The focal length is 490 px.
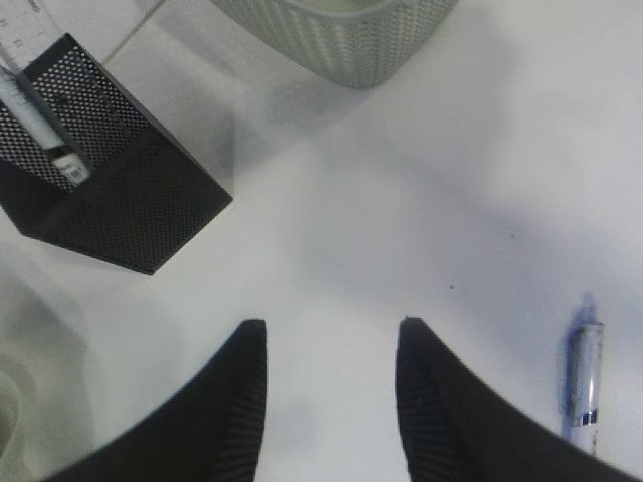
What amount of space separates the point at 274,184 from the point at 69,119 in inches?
4.70

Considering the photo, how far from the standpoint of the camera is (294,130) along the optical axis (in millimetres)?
324

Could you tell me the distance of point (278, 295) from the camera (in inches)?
11.62

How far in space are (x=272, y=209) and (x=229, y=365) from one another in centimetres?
22.0

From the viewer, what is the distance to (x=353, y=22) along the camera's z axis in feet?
0.772

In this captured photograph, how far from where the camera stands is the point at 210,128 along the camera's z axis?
0.334 metres

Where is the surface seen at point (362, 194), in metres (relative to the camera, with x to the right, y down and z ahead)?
(0.025, -0.019, 0.304)

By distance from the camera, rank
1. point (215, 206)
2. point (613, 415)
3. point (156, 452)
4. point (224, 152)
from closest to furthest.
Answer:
point (156, 452) → point (613, 415) → point (215, 206) → point (224, 152)

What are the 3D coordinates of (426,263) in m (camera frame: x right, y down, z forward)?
(0.060, 0.023, 0.286)

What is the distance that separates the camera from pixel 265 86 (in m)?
0.336

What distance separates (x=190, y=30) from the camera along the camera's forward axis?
35.8 cm

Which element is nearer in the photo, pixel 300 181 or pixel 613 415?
pixel 613 415

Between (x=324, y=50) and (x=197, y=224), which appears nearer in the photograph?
(x=324, y=50)

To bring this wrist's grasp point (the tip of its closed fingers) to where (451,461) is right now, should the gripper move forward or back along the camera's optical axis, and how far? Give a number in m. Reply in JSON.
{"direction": "back", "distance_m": 0.045}

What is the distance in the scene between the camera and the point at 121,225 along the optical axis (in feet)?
0.820

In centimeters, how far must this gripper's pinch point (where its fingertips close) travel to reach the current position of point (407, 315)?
16.7

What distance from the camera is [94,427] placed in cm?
29.2

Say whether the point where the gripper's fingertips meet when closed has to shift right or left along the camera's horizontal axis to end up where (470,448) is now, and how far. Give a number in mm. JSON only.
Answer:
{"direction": "right", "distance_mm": 18}

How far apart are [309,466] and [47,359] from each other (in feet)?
0.573

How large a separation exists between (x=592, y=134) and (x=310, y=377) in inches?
8.50

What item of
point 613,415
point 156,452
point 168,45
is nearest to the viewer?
point 156,452

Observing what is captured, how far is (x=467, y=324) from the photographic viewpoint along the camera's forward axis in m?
0.273

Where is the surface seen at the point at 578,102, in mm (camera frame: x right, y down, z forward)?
(153, -73, 298)

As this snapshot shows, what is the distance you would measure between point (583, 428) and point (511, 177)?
138 mm

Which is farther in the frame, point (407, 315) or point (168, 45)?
point (168, 45)

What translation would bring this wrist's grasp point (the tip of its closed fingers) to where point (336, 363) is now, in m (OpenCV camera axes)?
(0.005, 0.046, 0.159)

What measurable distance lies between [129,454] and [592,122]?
306 millimetres
